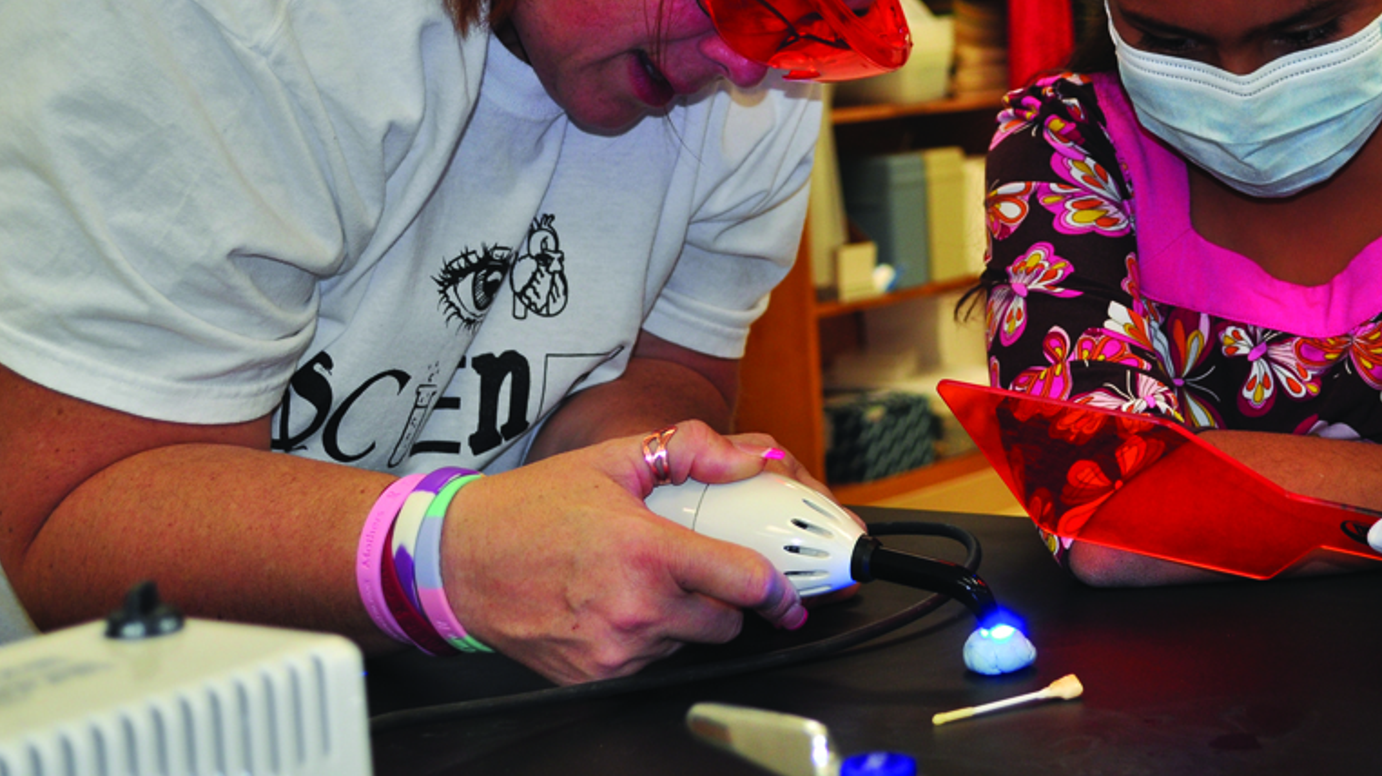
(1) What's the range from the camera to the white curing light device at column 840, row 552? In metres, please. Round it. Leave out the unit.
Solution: 1.1
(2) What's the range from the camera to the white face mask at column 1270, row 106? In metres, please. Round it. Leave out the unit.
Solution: 1.4
